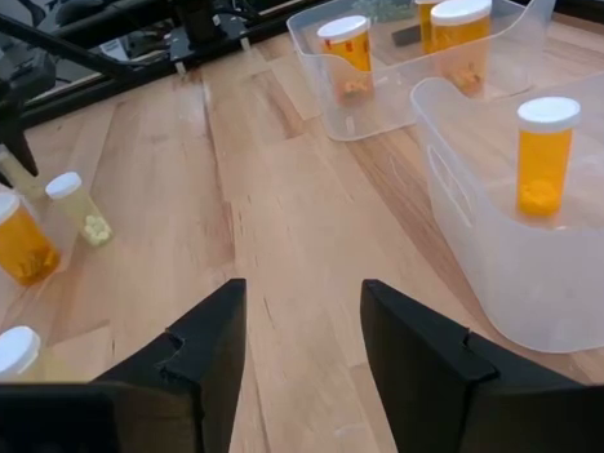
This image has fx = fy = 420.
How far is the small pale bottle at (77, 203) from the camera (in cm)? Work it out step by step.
Real size ≈ 6.5 cm
Edges: (57, 176), (106, 242)
Apparent size = √((106 - 57)² + (242 - 176)²) = 82 px
Depth = focal length × real size / apparent size = 420 × 6.5 / 82 = 33.3 cm
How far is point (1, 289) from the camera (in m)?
0.348
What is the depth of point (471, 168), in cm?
28.9
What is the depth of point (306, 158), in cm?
36.3
